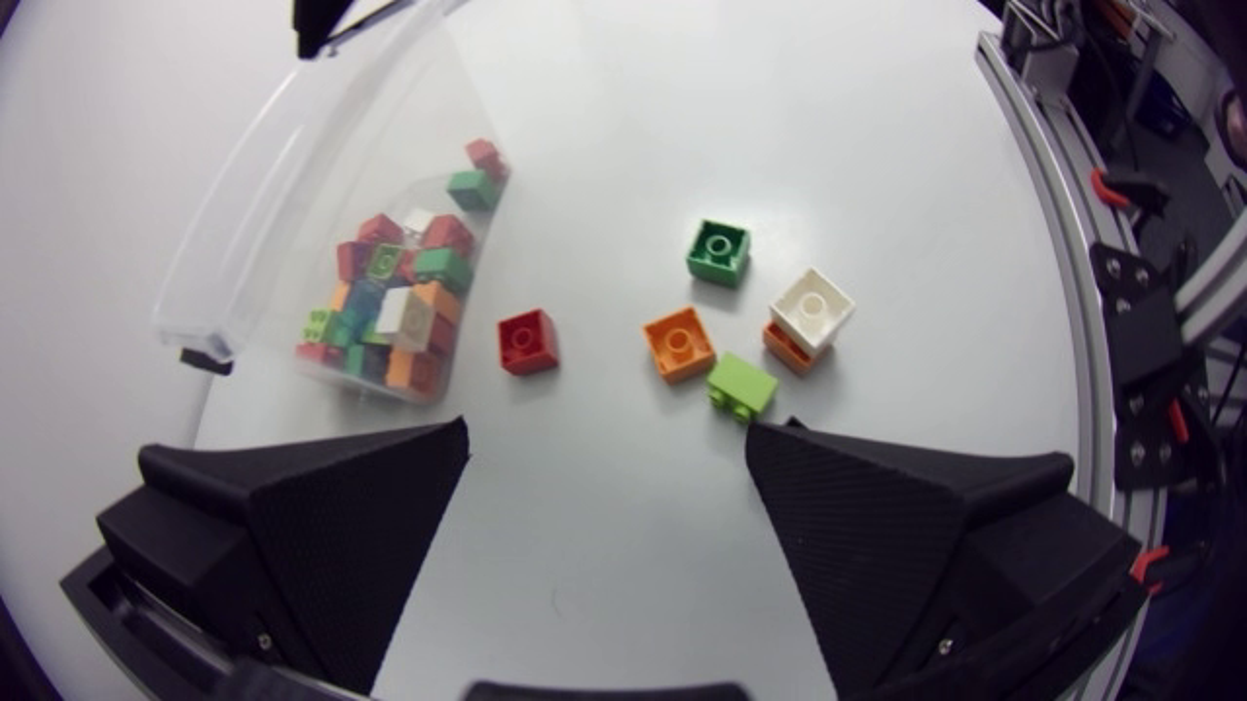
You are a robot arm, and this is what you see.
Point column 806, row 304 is 4.0 centimetres above the table.
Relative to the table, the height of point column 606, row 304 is 0.0 centimetres.
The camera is 24.2 centimetres above the table.
